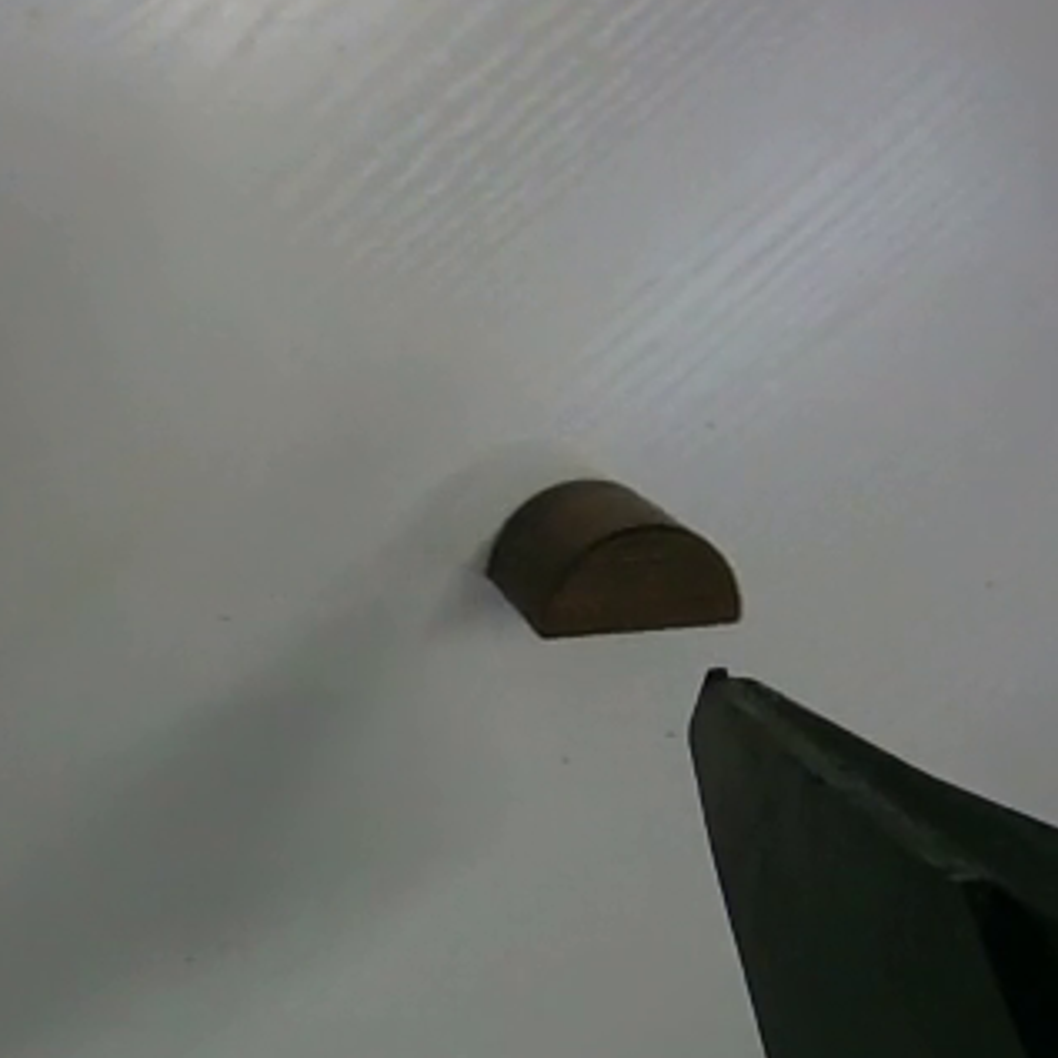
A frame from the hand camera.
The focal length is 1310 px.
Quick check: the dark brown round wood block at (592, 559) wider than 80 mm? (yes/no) No
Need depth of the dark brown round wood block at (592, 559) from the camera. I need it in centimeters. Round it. 20 cm
